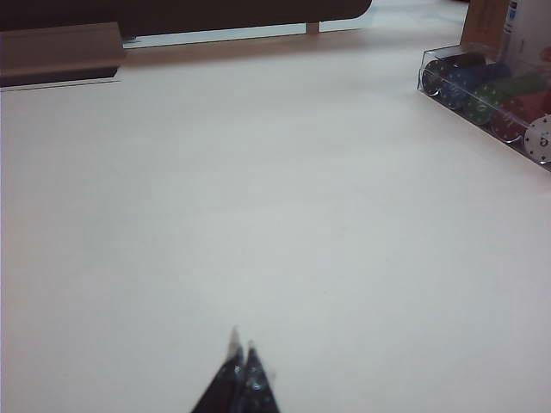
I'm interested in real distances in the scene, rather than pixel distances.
point-to-point distance point x=10, y=164–point x=428, y=128	43.1 cm
point-to-point distance point x=39, y=69–point x=283, y=247	56.9 cm
point-to-point distance point x=120, y=284–point x=217, y=296	6.8 cm
range to point x=428, y=128	41.4 cm
